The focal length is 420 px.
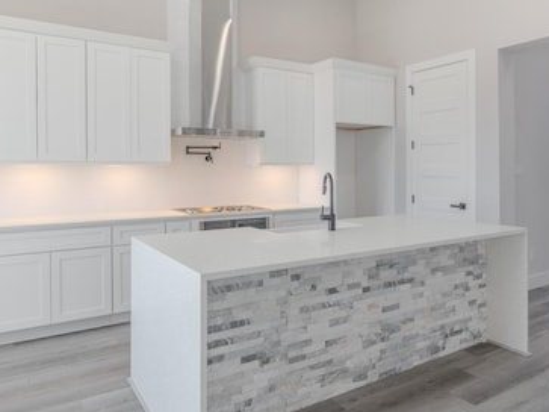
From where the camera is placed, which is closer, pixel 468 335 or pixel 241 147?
pixel 468 335

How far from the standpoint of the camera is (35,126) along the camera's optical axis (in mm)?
3320

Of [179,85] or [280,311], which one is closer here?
[280,311]

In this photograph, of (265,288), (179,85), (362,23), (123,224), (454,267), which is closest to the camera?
(265,288)

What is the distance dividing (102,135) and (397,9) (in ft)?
11.7

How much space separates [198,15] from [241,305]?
3180 millimetres

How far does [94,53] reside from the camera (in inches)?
137

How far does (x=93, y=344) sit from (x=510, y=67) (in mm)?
4325

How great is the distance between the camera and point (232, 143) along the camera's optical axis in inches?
181

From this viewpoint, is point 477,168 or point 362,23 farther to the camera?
point 362,23

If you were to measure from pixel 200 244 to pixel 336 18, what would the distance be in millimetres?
4195

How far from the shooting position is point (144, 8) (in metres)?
4.01

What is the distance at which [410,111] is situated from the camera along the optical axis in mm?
4662

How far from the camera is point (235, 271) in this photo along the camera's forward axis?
1692 mm

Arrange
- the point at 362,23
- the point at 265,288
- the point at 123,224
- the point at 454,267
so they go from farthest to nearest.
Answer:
the point at 362,23
the point at 123,224
the point at 454,267
the point at 265,288

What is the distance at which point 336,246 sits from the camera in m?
2.13

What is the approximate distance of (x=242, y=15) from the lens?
459cm

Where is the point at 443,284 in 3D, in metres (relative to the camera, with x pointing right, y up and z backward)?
(1.13, -0.51, -2.88)

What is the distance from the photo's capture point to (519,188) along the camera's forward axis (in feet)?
14.4

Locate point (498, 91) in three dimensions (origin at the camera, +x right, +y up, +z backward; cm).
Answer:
(205, 105, -378)

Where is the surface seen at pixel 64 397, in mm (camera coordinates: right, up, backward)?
(-1189, -1069, -2526)

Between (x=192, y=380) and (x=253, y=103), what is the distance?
3.21 m

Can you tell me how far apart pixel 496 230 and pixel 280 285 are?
1459mm
